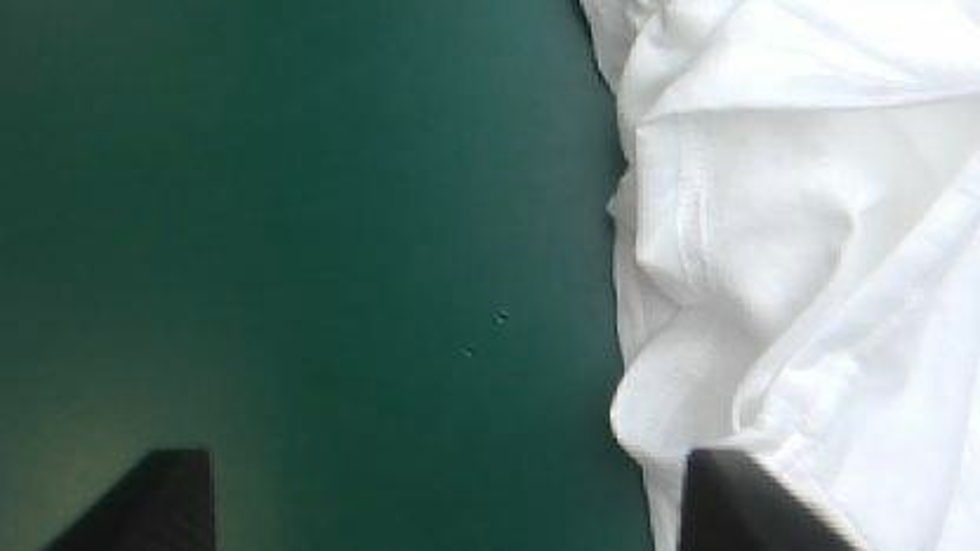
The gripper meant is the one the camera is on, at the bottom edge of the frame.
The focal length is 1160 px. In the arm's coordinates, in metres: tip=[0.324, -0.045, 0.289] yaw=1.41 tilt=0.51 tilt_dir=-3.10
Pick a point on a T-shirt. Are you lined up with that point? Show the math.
T-shirt: pixel (901, 29)
Where the gripper would land: (533, 432)
Offset right in the picture ≈ 0.106 m
Offset up in the picture ≈ 0.108 m
Picture right, in the arm's axes = (cos(yaw), sin(yaw)) = (cos(1.41), sin(1.41)) = (0.160, 0.987)
Picture up, in the arm's axes = (-sin(yaw), cos(yaw)) = (-0.987, 0.160)
Move = offset right · picture right + offset up · picture up = 0.106 · (0.160, 0.987) + 0.108 · (-0.987, 0.160) = (-0.090, 0.122) m
Goal = tip + move = (0.324, -0.045) + (-0.090, 0.122) = (0.234, 0.077) m
Length of the move = √((-0.090)² + 0.122²) = 0.152 m
Lined up (within 0.02 m)? 0.152 ≥ 0.02, so no
